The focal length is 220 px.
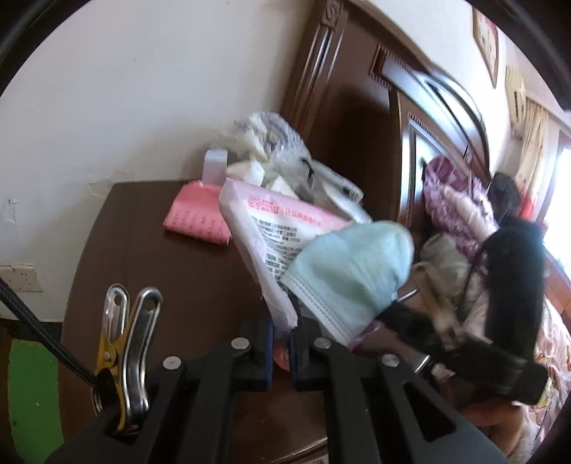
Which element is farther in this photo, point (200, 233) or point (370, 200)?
point (370, 200)

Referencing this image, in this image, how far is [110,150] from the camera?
0.260 metres

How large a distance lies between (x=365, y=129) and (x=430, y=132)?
193 mm

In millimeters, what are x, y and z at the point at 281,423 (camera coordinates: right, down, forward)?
(3, 110, 100)

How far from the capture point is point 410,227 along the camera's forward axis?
0.392 m

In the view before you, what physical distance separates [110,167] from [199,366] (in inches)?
14.67

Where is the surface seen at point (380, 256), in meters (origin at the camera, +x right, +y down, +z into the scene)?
(0.066, 0.009, 0.129)

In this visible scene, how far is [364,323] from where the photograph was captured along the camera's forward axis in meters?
0.119

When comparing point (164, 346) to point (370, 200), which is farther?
point (370, 200)

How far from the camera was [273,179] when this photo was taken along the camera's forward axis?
294 mm

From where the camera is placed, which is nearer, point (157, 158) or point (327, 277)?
point (327, 277)

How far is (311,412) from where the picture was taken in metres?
0.109

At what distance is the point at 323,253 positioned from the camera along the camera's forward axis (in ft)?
0.418

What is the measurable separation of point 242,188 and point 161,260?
0.393 feet

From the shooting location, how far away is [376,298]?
0.119 metres

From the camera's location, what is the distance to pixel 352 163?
43.0cm

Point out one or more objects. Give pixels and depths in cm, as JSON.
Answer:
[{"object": "pink-and-white plastic bag", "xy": [271, 228], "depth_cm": 12.8}]
